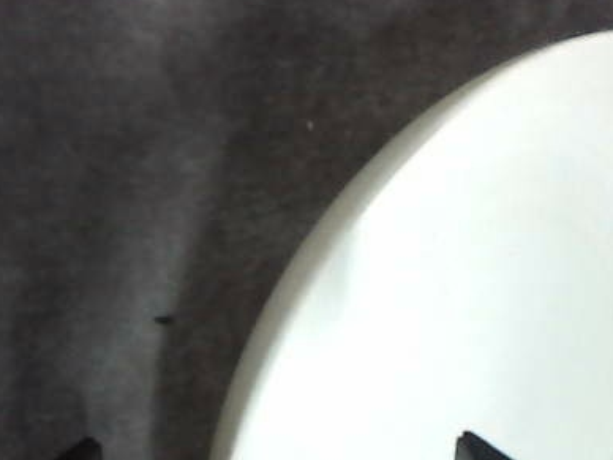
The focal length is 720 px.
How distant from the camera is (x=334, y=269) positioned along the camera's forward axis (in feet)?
0.509

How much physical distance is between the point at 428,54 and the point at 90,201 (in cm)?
8.2

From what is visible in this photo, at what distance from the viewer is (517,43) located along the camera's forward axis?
178 mm

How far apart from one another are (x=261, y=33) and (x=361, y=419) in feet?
0.299

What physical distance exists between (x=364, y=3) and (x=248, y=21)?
1.08 inches

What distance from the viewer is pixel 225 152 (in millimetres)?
138

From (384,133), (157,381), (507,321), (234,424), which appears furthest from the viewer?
(507,321)

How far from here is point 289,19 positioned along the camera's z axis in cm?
14.1

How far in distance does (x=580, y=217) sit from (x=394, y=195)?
0.073m

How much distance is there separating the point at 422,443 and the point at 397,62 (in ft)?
0.315

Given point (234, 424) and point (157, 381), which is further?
point (157, 381)

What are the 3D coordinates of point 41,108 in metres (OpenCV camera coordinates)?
(-0.043, -0.020, 0.118)

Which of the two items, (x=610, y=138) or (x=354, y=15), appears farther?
(x=610, y=138)

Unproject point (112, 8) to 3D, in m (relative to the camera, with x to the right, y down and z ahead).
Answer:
(-0.032, -0.037, 0.122)

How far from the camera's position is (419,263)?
0.562 feet

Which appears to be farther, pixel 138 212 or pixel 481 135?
pixel 481 135

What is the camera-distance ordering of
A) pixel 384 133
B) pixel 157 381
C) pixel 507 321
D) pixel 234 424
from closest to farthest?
pixel 234 424, pixel 157 381, pixel 384 133, pixel 507 321

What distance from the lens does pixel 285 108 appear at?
14.4cm

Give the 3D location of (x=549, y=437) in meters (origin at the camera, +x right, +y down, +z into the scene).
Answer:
(0.074, 0.063, 0.217)

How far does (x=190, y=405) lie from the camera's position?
14.4cm

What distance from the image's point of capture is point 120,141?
0.415 feet

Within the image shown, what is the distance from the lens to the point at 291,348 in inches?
5.99

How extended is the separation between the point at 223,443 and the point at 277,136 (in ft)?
0.199
